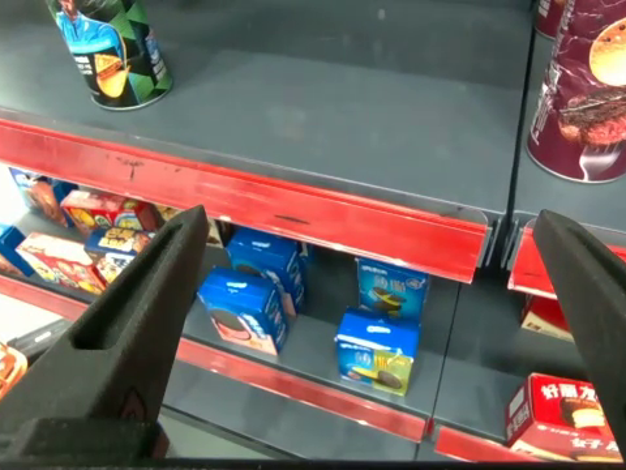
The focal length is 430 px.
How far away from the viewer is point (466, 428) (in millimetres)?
554

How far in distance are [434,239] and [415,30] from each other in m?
0.254

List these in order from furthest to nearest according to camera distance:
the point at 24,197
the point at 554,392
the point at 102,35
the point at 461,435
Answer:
1. the point at 24,197
2. the point at 461,435
3. the point at 554,392
4. the point at 102,35

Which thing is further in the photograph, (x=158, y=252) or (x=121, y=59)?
(x=121, y=59)

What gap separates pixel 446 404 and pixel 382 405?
0.287ft

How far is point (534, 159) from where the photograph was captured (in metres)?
0.279

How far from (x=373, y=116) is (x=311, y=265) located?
1.342 feet

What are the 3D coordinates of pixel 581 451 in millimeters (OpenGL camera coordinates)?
(307, -248, -466)

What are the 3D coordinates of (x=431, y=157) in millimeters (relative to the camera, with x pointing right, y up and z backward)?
(86, 56, -307)

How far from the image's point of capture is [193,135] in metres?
0.339

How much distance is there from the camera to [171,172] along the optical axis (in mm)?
331

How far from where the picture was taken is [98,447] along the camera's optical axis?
61mm

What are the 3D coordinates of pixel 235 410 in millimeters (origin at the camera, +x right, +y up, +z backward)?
(-168, -385, -949)

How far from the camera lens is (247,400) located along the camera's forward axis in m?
0.959

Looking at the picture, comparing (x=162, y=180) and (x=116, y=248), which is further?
(x=116, y=248)

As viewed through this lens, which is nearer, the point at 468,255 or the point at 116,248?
the point at 468,255

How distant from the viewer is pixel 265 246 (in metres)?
0.589

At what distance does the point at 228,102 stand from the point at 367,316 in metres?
0.302

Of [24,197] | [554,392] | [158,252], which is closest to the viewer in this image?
[158,252]

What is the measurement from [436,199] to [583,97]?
0.102 metres

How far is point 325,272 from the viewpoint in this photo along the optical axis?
71.0 cm

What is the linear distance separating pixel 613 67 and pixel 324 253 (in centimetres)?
55.4

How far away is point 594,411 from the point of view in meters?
0.445
